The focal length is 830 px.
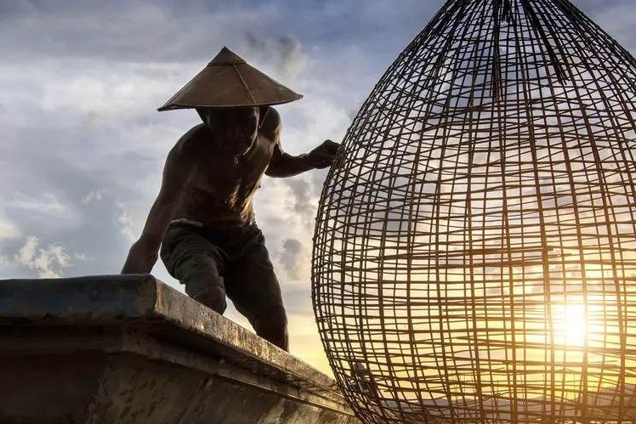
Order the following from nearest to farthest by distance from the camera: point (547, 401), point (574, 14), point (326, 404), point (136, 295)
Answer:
point (136, 295) → point (547, 401) → point (574, 14) → point (326, 404)

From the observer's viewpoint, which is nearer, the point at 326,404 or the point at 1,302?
the point at 1,302

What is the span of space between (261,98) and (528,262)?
60.4 inches

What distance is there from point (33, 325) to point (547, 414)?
1604mm

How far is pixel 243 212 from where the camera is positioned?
15.7 ft

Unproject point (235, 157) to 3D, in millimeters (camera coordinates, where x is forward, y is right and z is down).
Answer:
(4139, -406, -268)

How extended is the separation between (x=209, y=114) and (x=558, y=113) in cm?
165

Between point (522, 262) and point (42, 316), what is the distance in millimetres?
1467

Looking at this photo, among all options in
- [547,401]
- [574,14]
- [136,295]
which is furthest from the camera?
[574,14]

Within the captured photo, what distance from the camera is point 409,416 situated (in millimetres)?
3039

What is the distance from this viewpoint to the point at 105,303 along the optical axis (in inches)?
79.8

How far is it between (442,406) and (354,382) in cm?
44

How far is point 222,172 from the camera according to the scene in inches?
171

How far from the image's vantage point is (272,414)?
3.59m

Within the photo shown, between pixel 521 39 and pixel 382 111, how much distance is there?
22.9 inches

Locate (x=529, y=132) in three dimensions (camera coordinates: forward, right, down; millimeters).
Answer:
(2852, 729, -275)

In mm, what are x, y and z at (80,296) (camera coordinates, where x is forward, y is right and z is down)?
(2052, -587, 211)

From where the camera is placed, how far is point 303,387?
12.5ft

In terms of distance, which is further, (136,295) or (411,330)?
(411,330)

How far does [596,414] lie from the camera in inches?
106

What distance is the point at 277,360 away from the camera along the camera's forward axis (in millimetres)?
3104

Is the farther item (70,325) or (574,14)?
(574,14)

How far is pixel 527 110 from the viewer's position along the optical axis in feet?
9.48
